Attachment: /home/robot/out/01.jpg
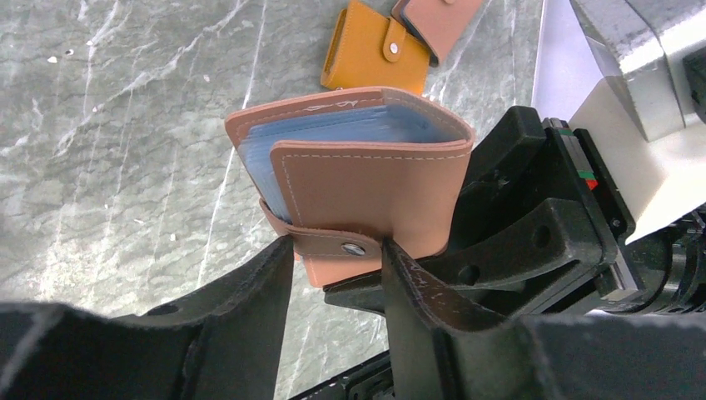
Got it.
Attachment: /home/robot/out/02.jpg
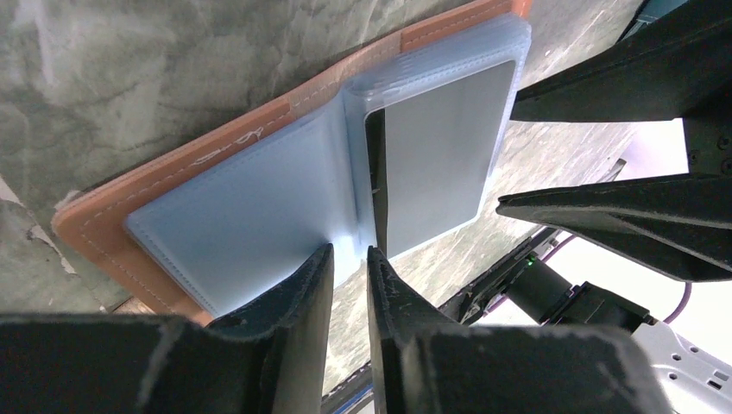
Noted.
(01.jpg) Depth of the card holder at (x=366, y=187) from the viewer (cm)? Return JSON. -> {"answer_cm": 11.7}
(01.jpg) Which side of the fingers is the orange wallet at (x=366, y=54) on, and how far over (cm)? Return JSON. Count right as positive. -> {"right_cm": 1.7}
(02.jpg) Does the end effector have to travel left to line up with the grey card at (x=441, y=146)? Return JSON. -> {"answer": false}
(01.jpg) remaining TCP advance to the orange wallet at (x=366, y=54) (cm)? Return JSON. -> {"answer_cm": 23.0}
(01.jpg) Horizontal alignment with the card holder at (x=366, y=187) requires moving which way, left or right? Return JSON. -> {"answer": "right"}
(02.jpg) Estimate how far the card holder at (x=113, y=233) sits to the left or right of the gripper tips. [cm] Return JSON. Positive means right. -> {"right_cm": -5.2}
